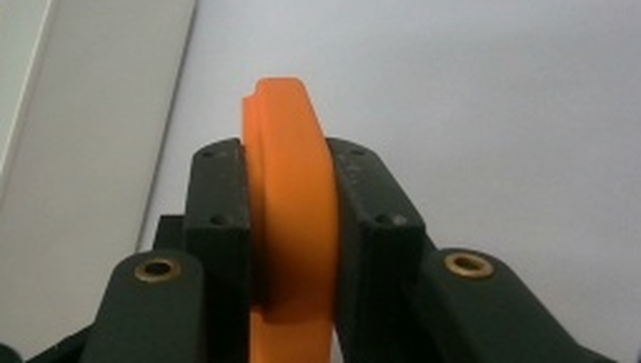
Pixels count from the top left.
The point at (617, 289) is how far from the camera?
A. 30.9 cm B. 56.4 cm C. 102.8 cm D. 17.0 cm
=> D
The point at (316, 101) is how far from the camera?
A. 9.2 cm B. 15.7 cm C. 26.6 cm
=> C
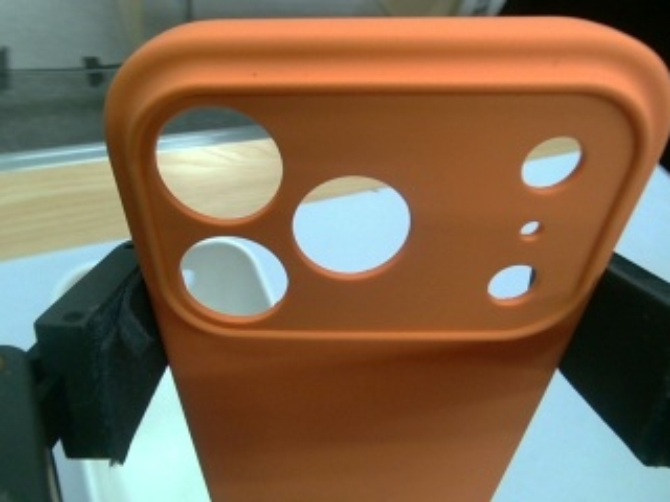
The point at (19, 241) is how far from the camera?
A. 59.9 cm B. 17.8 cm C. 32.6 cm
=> C
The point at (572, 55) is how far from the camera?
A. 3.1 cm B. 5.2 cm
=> B
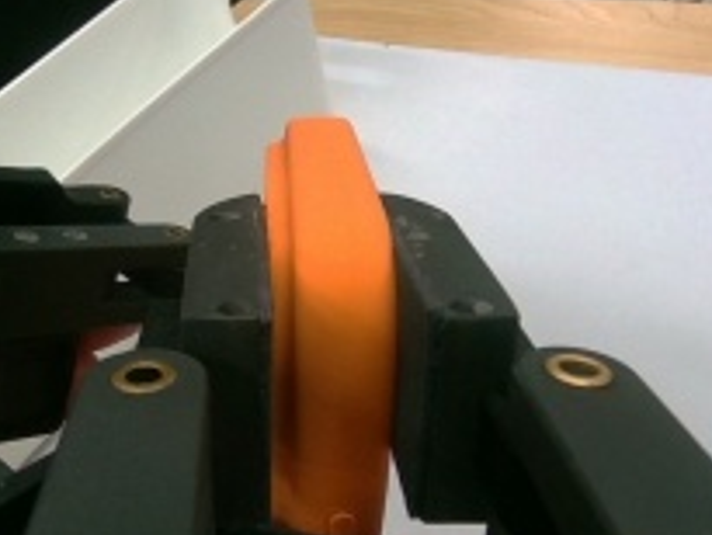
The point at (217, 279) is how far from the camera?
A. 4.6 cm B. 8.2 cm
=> B
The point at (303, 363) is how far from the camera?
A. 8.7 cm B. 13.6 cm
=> A
